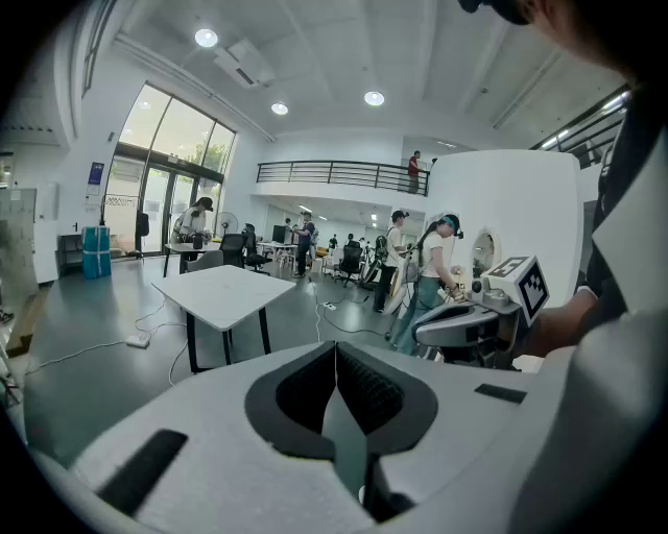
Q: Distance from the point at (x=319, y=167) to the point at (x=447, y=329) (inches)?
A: Looks like 227.2 in.
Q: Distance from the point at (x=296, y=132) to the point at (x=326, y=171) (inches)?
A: Looks like 85.7 in.
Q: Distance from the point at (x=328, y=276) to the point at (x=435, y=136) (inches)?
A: Looks like 227.1 in.
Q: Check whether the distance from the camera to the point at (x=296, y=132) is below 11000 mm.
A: Yes
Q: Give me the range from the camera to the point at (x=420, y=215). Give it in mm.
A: Approximately 4535 mm.
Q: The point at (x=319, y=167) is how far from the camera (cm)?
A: It's 481.9 cm away.
